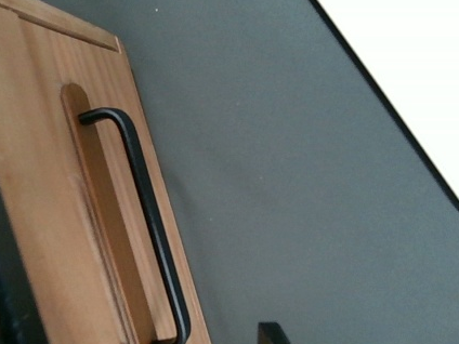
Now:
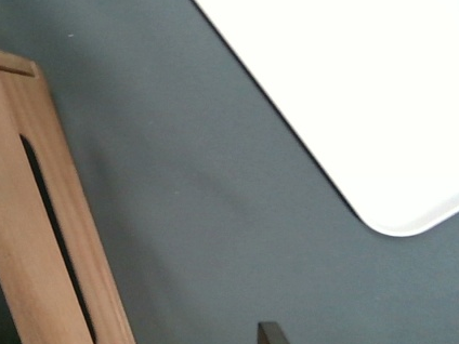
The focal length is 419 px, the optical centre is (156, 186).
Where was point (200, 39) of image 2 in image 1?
[298, 16]
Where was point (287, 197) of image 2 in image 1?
[382, 187]
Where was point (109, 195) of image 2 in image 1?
[189, 177]
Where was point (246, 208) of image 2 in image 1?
[336, 196]
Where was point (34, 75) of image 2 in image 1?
[118, 50]
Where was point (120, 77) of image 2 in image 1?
[207, 54]
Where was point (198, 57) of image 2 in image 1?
[294, 35]
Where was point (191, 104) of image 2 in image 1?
[283, 85]
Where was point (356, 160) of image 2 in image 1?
out of view
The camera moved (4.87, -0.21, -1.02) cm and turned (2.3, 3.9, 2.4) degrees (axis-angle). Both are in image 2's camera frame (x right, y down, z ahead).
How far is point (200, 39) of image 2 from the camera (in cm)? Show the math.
Match in image 1: (298, 16)
Lens distortion: small
Corrected for the turn = (298, 16) rotated by (-2.3, -3.9, -2.4) degrees = (258, 33)
Parallax in x = 258 - 200 = 58 px
Pixels from centre = 258 - 156 = 102 px
Depth = (focal length * move right - pixels from centre * move ahead) / parallax = (419 * 4.87 - 102 * (-1.02)) / 58 = (2040.53 - (-104.04)) / 58 = 2144.57 / 58 = 37.0 cm
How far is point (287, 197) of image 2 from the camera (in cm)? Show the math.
Match in image 1: (382, 187)
Lens distortion: small
Corrected for the turn = (382, 187) rotated by (-2.3, -3.9, -2.4) degrees = (347, 195)
Parallax in x = 347 - 287 = 60 px
Pixels from centre = 347 - 156 = 191 px
Depth = (focal length * move right - pixels from centre * move ahead) / parallax = (419 * 4.87 - 191 * (-1.02)) / 60 = (2040.53 - (-194.82)) / 60 = 2235.35 / 60 = 37.3 cm
